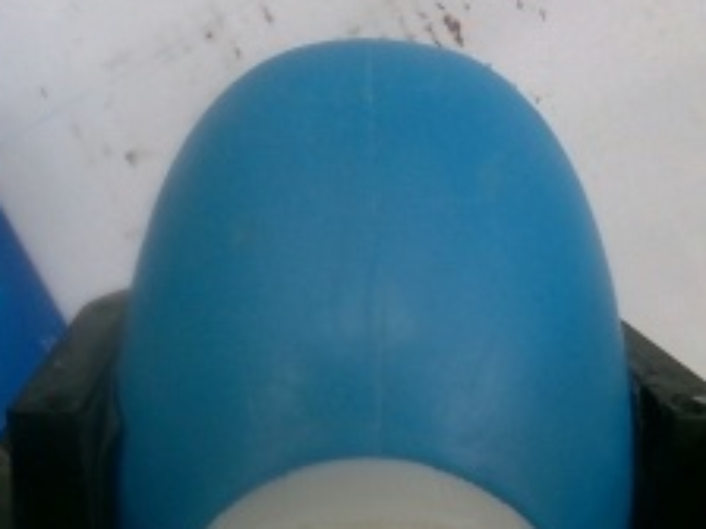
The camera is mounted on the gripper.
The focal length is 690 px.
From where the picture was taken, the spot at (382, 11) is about 14.1 inches away.
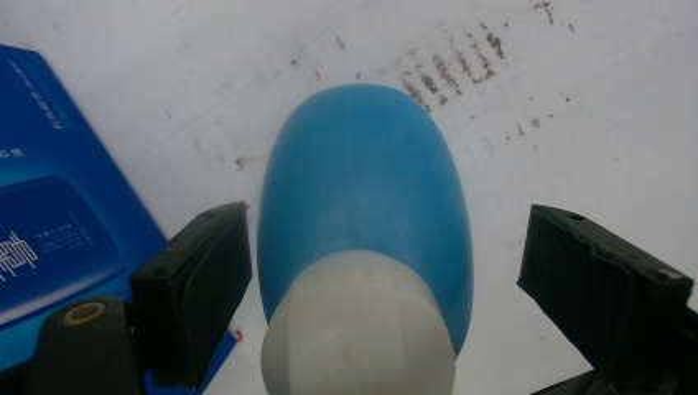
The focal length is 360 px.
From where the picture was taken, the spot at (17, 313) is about 6.2 inches away.
